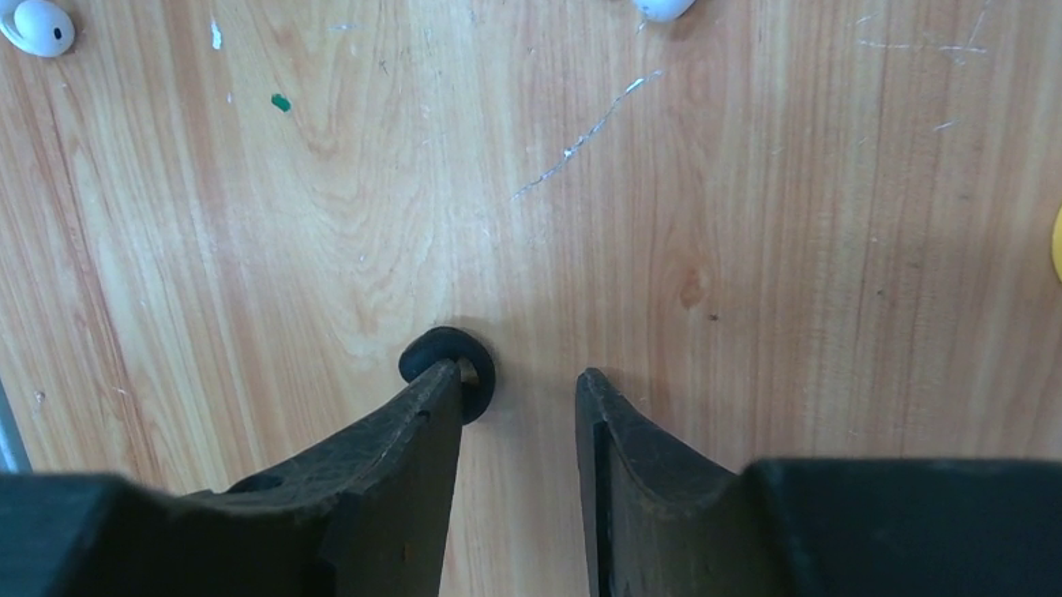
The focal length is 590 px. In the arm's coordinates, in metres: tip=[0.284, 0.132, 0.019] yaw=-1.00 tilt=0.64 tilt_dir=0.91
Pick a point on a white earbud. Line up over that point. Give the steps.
White earbud: pixel (33, 21)
Spot straight below the gripper: (523, 368)
Offset right in the picture ≈ -0.136 m
Offset up in the picture ≈ 0.092 m
Picture right, in the arm's axes = (cos(yaw), sin(yaw)) = (cos(-1.00), sin(-1.00)) = (0.540, -0.841)
Picture up, in the arm's axes = (-sin(yaw), cos(yaw)) = (0.841, 0.540)
Move = offset right * picture right + offset up * picture up = -0.136 * (0.540, -0.841) + 0.092 * (0.841, 0.540) = (0.004, 0.164) m
Goal = tip + move = (0.284, 0.132) + (0.004, 0.164) = (0.288, 0.296) m
Length of the move = sqrt(0.004^2 + 0.164^2) = 0.164 m
Lined up to begin with (within 0.02 m)? 0.164 >= 0.02, so no
